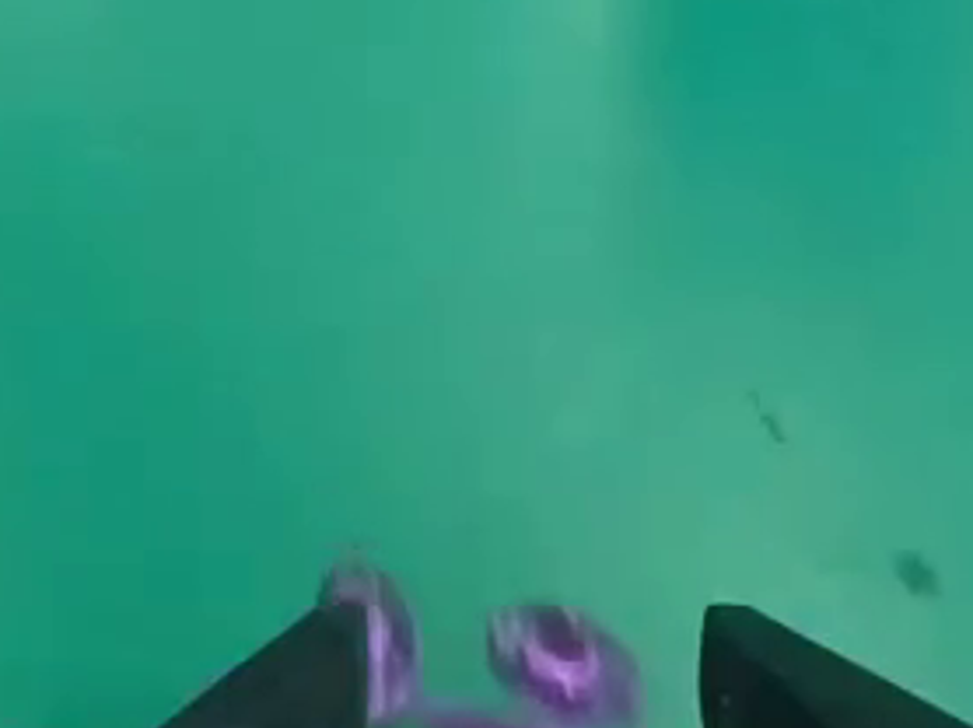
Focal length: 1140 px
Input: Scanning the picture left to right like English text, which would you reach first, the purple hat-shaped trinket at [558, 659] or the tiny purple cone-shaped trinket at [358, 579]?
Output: The tiny purple cone-shaped trinket.
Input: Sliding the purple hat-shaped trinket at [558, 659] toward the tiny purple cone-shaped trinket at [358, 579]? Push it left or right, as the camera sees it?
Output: Left.
